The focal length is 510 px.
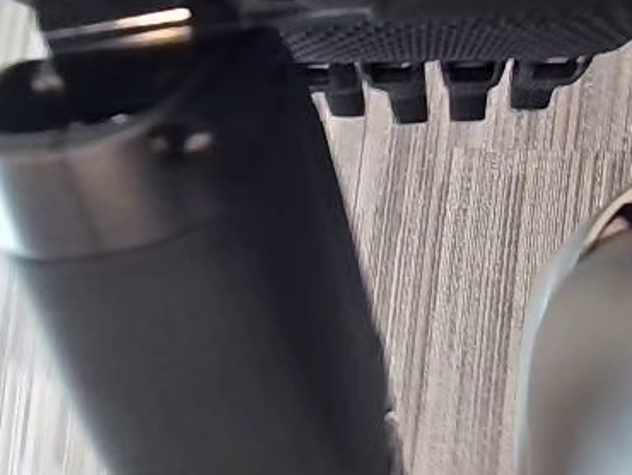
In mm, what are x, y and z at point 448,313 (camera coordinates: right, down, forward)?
(177, 103, 682)

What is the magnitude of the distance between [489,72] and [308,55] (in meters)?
0.046

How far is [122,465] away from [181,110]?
0.038m

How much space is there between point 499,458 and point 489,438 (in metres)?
0.026

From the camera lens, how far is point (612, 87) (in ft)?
1.843

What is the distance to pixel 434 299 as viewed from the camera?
2.278ft

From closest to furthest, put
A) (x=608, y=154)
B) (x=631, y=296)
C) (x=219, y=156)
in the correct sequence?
(x=219, y=156), (x=631, y=296), (x=608, y=154)

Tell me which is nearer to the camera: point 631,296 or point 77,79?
point 77,79

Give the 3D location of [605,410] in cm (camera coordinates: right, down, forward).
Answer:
(8.3, 5.0, 14.1)

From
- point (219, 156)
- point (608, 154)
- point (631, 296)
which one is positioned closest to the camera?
point (219, 156)

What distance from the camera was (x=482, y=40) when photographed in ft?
0.224

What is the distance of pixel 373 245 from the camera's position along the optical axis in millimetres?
755

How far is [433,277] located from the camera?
2.286 feet

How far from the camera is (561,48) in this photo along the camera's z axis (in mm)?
71

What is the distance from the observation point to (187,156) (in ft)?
0.155

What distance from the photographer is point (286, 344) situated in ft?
0.184

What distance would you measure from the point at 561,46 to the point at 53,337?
0.073 metres

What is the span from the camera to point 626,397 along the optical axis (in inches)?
5.34

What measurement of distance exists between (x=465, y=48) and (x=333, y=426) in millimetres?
54

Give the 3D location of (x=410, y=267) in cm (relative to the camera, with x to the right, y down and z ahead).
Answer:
(13.3, 4.3, 71.7)

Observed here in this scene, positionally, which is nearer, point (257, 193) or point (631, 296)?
point (257, 193)

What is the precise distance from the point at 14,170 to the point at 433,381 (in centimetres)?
69.9

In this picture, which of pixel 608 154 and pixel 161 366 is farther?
pixel 608 154
